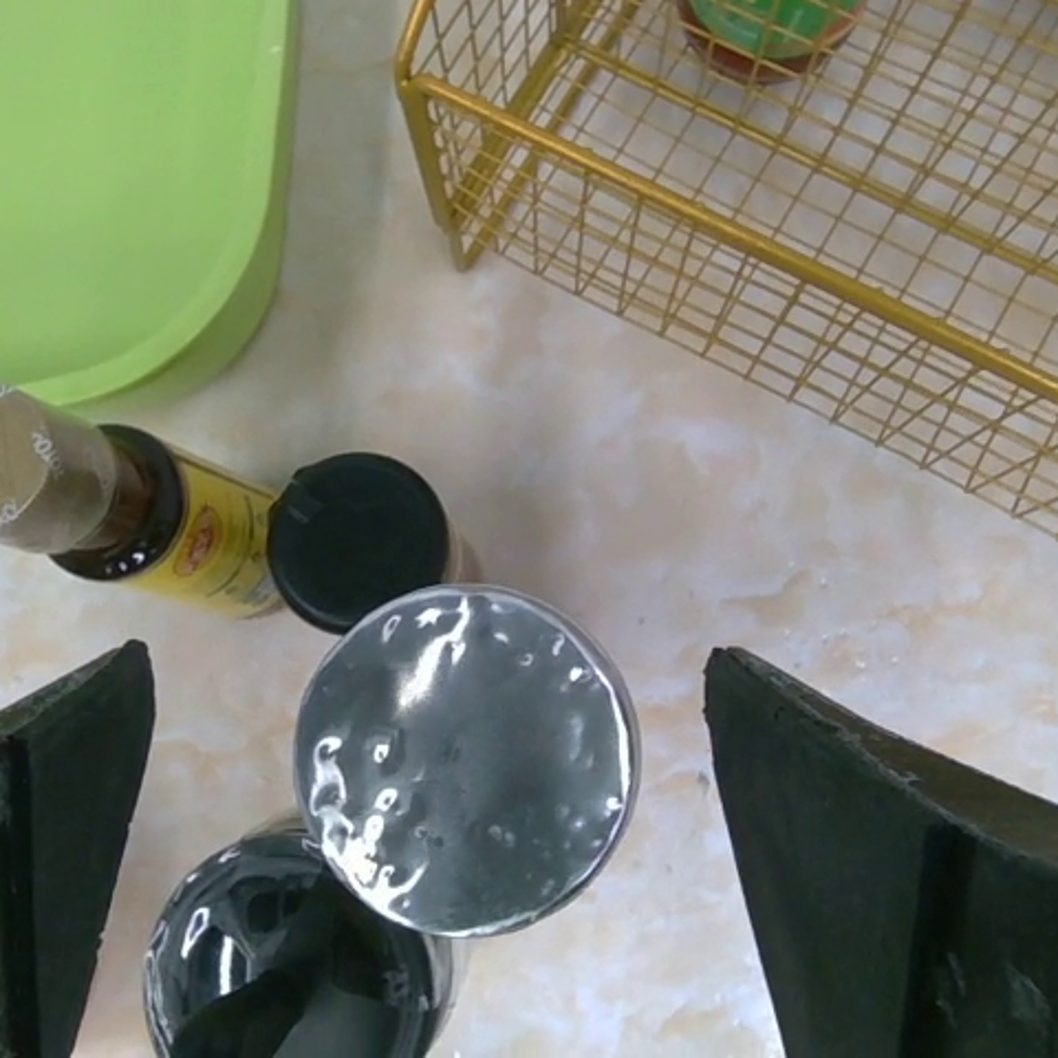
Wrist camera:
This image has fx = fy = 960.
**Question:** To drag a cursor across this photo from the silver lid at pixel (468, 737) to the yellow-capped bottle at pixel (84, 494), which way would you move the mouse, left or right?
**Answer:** left

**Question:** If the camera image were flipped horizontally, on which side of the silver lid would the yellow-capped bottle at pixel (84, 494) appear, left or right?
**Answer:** right

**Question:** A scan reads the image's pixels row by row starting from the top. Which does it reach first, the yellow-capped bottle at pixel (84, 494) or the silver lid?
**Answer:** the yellow-capped bottle

